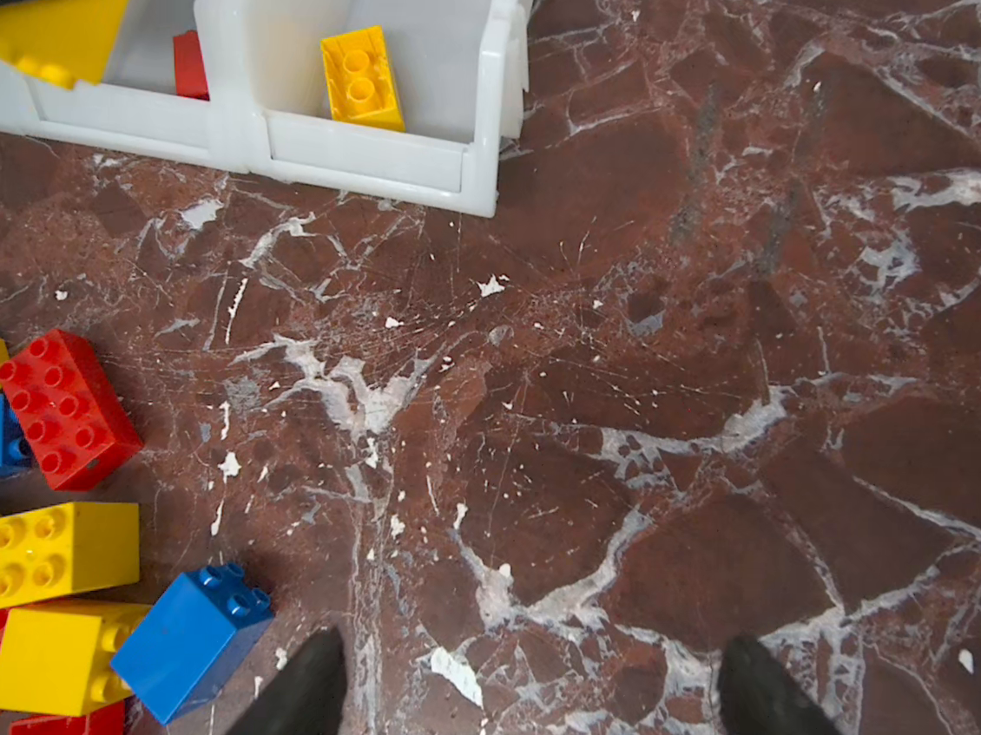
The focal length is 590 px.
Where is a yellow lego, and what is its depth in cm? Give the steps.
Pixel: (357, 55)
Opposite edges: (328, 92), (393, 78)
Apparent span = sqrt((393 - 328)^2 + (92 - 78)^2) = 66 px
True span ≈ 3.3 cm
Distance from the camera = focal length * true span / apparent span = 590 * 3.3 / 66 = 29.5 cm
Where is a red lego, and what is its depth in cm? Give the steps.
Pixel: (79, 432)
Opposite edges: (31, 343), (103, 479)
Apparent span = sqrt((103 - 31)^2 + (479 - 343)^2) = 154 px
True span ≈ 6.6 cm
Distance from the camera = focal length * true span / apparent span = 590 * 6.6 / 154 = 25.3 cm
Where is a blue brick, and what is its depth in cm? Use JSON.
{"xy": [177, 659], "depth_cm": 21.9}
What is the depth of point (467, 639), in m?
0.244
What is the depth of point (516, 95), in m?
0.266
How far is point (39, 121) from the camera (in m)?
0.284
